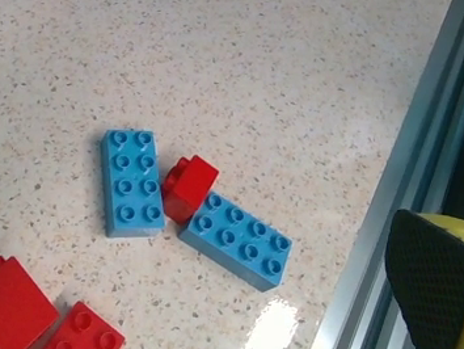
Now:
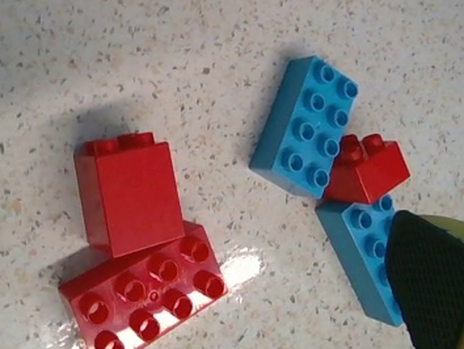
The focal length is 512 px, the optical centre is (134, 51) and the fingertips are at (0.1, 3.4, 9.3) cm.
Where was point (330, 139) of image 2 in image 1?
[148, 181]
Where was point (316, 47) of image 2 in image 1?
[116, 121]
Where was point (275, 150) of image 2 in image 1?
[112, 212]
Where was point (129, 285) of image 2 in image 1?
out of view
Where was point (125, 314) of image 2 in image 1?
out of view
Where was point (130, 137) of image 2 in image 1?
out of view
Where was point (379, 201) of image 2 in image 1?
[209, 202]
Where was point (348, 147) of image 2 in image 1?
[168, 178]
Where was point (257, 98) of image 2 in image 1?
[88, 183]
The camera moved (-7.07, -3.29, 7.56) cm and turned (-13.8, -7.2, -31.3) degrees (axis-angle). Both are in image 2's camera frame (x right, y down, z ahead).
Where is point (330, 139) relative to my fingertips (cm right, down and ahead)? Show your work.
Same point in image 1: (148, 181)
Lens distortion: small
Corrected for the turn = (148, 181) rotated by (13.8, 7.2, 31.3) degrees = (173, 67)
Parallax in x = 173 − 330 = -157 px
Pixels from centre = 173 − 134 = 39 px
Depth = (focal length × move right − pixels from centre × move ahead) ÷ parallax = (512 × (-7.07) − 39 × 7.56) ÷ (-157) = (-3619.84 − 294.84) ÷ (-157) = -3914.68 ÷ (-157) = 24.9 cm
Right of the camera = (x − centre x) × depth ÷ focal length = (330 − 134) × 24.9 ÷ 512 = 9.5 cm
Down from the camera = (y − centre y) × depth ÷ focal length = (139 − 51) × 24.9 ÷ 512 = 4.3 cm
Offset = (right, down, depth) − fingertips = (9.5, 4.3, 24.9) − (0.1, 3.4, 9.3) = (9.4, 0.9, 15.6) cm
Is that point where the fingertips would close? no
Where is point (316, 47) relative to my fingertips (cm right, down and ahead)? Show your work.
Same point in image 1: (116, 121)
Lens distortion: small
Corrected for the turn = (116, 121) rotated by (13.8, 7.2, 31.3) degrees = (177, 1)
Parallax in x = 177 − 316 = -139 px
Pixels from centre = 177 − 134 = 43 px
Depth = (focal length × move right − pixels from centre × move ahead) ÷ parallax = (512 × (-7.07) − 43 × 7.56) ÷ (-139) = (-3619.84 − 325.08) ÷ (-139) = -3944.92 ÷ (-139) = 28.4 cm
Right of the camera = (x − centre x) × depth ÷ focal length = (316 − 134) × 28.4 ÷ 512 = 10.1 cm
Down from the camera = (y − centre y) × depth ÷ focal length = (47 − 51) × 28.4 ÷ 512 = -0.2 cm
Offset = (right, down, depth) − fingertips = (10.1, -0.2, 28.4) − (0.1, 3.4, 9.3) = (10.0, -3.6, 19.1) cm
Is that point where the fingertips would close? no
